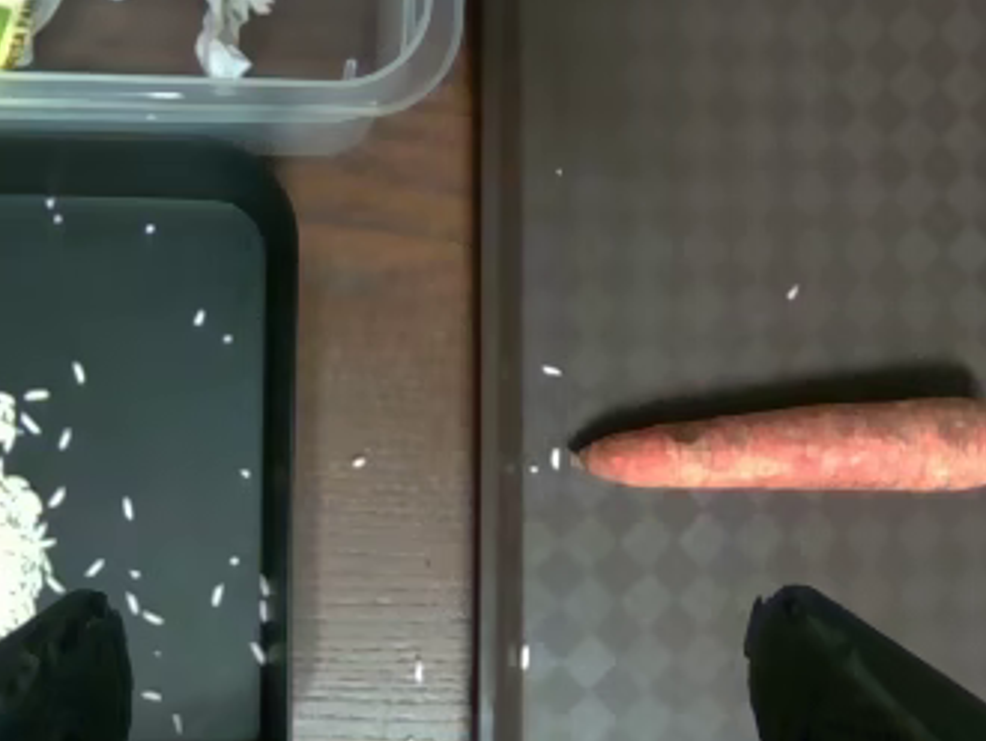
If the black tray at pixel <168, 246> were slid straight up to the top edge of the photo, would it still be in the left half?

yes

Which direction in the picture, left or right, would the carrot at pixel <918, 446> travel if it were pushed directly toward the gripper?

left

Splitting the photo into two halves along a vertical line through the gripper, is the carrot found in the right or left part?

right

